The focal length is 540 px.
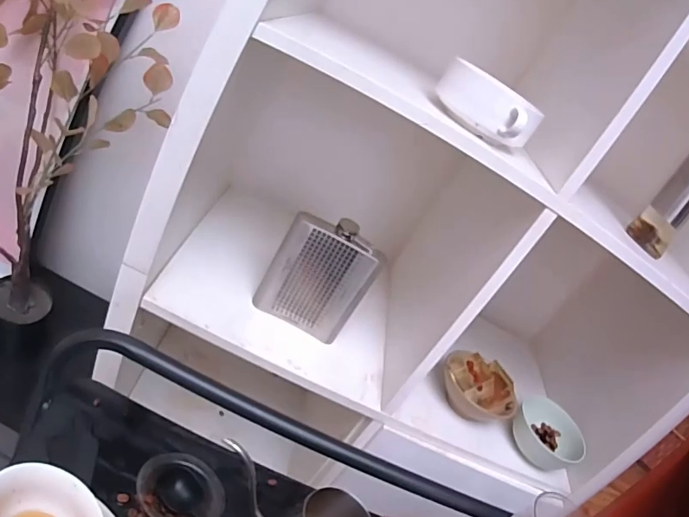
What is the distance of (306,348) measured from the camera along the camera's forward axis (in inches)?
27.92

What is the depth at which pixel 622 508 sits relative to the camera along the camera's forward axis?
680 mm

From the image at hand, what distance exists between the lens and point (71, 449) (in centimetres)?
44.1

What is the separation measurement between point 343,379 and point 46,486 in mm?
429

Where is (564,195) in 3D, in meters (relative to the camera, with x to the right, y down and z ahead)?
(0.224, -0.069, 0.515)

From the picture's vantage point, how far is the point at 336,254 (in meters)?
0.67

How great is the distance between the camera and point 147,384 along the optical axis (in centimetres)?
94.3

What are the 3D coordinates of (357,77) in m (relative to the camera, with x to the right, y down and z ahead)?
(0.011, -0.171, 0.482)

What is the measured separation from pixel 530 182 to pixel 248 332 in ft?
1.30

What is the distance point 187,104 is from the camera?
50.8 centimetres

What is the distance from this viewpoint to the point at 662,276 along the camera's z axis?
1.821 feet

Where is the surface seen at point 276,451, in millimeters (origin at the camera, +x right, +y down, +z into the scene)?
(-135, 374, 987)

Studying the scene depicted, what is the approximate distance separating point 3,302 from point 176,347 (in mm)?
394

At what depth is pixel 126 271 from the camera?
60.9cm

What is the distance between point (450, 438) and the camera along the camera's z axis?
28.23 inches
